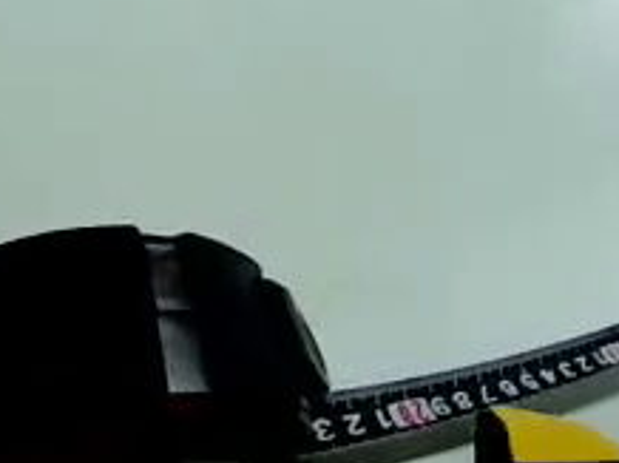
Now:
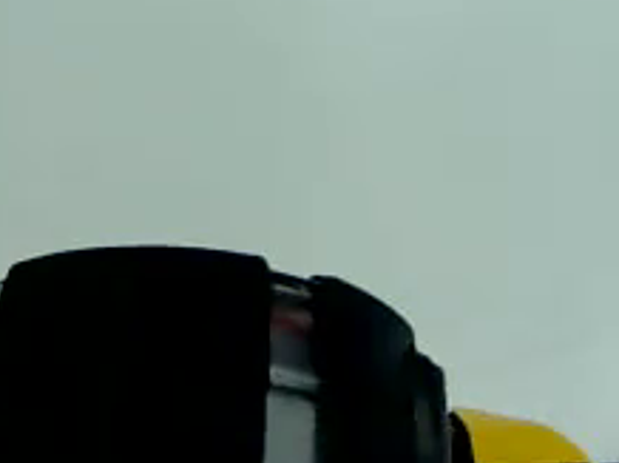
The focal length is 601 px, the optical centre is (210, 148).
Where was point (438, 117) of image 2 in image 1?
[282, 100]
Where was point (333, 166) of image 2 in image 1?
[194, 156]
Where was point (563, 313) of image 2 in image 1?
[422, 250]
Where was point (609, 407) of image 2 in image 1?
[480, 322]
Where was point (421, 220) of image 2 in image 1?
[279, 190]
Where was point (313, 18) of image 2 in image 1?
[157, 28]
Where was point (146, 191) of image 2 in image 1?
[34, 203]
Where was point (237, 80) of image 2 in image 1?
[97, 94]
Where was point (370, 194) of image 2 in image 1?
[230, 175]
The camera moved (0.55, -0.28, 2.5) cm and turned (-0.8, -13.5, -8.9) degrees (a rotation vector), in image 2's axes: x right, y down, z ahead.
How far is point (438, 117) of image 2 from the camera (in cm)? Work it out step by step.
Same point in image 1: (282, 100)
Lens distortion: too large to triangulate
Depth ~ 22.6 cm
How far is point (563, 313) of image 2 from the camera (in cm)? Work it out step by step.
Same point in image 1: (422, 250)
Lens distortion: too large to triangulate
Depth ~ 16.7 cm
